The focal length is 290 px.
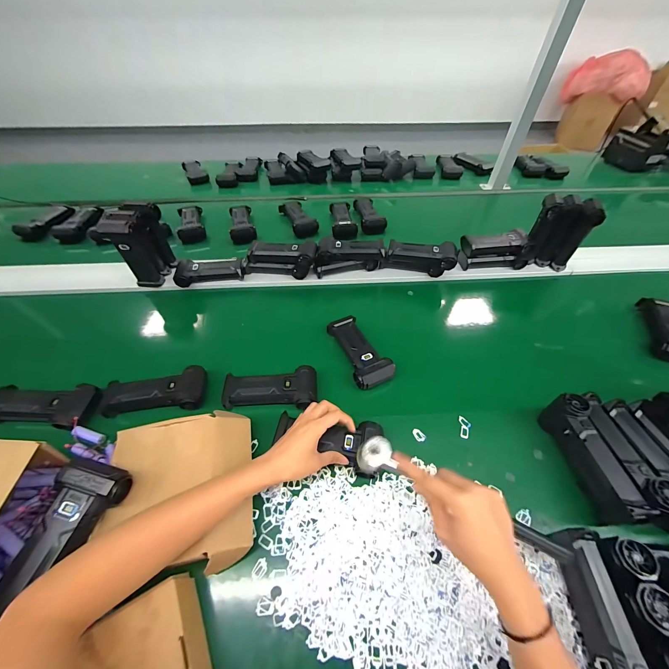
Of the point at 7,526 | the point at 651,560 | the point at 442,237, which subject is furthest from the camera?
the point at 442,237

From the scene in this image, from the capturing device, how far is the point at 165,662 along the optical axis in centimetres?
26.1

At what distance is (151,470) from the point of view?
37.0 centimetres

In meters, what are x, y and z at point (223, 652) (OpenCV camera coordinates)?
(-0.118, 0.335, 0.305)

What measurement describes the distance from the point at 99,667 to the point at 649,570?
537mm

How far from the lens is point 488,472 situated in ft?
1.361

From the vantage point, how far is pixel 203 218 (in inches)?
36.77

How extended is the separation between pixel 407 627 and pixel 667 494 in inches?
13.25

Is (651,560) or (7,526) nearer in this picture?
(651,560)

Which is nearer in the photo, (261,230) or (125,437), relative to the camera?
(125,437)

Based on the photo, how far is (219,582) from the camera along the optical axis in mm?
337

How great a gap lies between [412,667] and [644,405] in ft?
1.488

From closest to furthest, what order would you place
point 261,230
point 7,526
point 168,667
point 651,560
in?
point 168,667
point 651,560
point 7,526
point 261,230

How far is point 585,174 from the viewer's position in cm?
131.9

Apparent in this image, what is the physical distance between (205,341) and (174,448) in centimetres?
50.0

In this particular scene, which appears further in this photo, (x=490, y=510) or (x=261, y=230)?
(x=261, y=230)

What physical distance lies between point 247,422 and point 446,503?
28.3cm

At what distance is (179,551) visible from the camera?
0.299m

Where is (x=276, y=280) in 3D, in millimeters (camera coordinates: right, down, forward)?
(-146, -135, 721)

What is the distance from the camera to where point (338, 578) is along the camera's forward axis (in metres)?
0.337

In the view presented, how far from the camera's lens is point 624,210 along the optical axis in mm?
1247

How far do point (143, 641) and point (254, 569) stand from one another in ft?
0.366

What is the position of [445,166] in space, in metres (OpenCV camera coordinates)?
(0.410, -0.626, 1.077)
